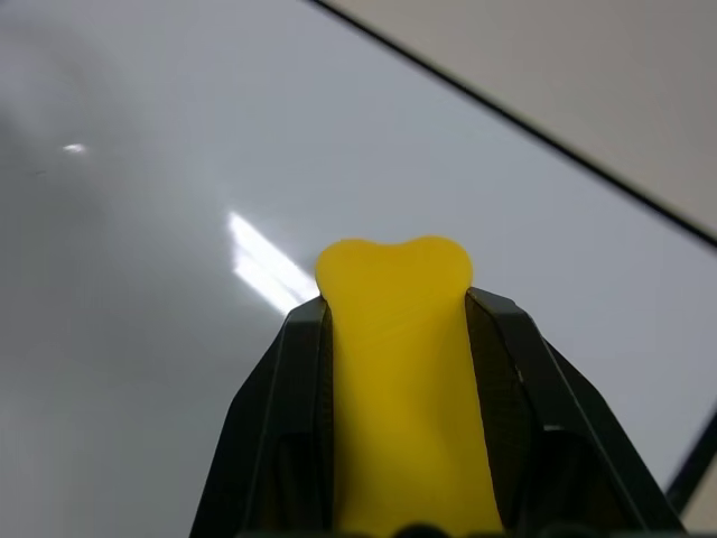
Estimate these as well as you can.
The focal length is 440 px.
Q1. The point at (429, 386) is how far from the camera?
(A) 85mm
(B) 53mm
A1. A

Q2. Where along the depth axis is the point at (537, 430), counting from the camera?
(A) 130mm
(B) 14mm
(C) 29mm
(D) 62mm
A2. D

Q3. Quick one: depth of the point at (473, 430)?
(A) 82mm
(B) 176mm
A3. A

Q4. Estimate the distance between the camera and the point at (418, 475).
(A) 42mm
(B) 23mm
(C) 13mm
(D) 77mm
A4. D

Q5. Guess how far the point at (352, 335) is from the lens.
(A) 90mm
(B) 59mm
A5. A

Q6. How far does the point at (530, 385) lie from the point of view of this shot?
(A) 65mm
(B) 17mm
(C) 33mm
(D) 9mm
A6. A

